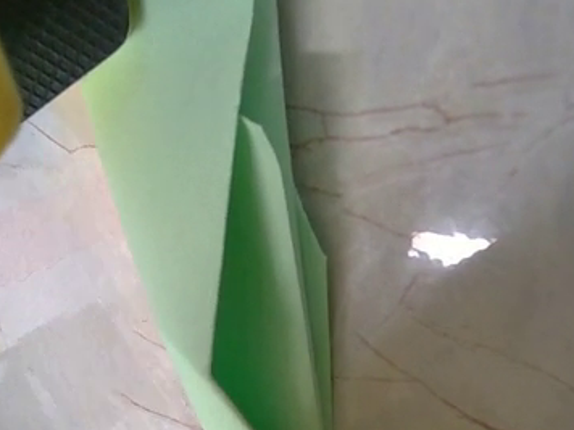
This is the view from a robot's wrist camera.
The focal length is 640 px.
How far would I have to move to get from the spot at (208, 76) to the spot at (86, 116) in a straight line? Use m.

0.033 metres

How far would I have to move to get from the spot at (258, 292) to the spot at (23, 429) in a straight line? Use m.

0.145 metres

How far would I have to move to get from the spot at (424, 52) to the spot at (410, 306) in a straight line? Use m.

0.024 metres

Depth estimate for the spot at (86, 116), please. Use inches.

3.7 inches

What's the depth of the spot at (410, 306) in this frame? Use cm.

6.3 centimetres

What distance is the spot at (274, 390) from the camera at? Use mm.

79 millimetres

